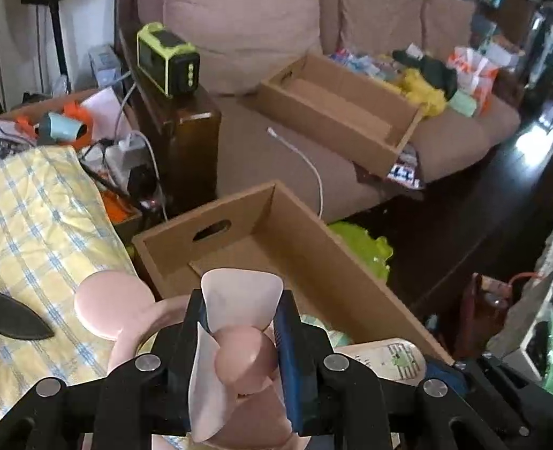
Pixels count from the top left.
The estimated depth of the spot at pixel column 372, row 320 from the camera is 44.0 cm.
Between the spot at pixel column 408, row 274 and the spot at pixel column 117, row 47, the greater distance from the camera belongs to the spot at pixel column 408, row 274.
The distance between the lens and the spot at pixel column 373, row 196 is 77.0 cm.
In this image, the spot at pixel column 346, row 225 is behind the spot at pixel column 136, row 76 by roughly 19.1 cm.
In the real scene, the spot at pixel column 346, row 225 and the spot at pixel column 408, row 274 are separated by 50.4 cm, point to point.
